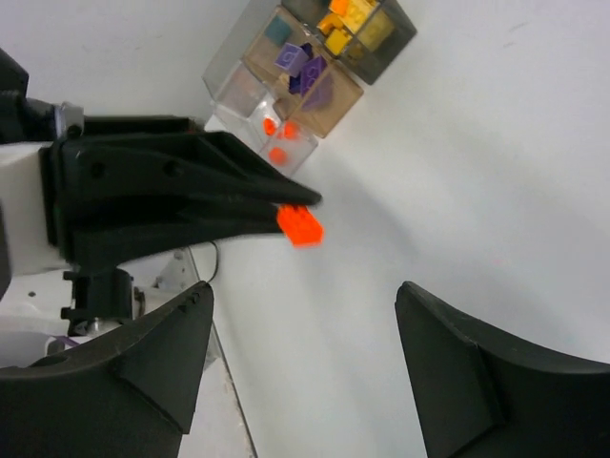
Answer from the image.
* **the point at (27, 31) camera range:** 530 millimeters
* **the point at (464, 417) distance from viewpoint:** 84 millimeters
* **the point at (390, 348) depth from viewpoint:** 339 millimeters
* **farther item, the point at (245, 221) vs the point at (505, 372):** the point at (245, 221)
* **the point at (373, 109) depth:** 415 millimeters
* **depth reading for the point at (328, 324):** 391 millimeters
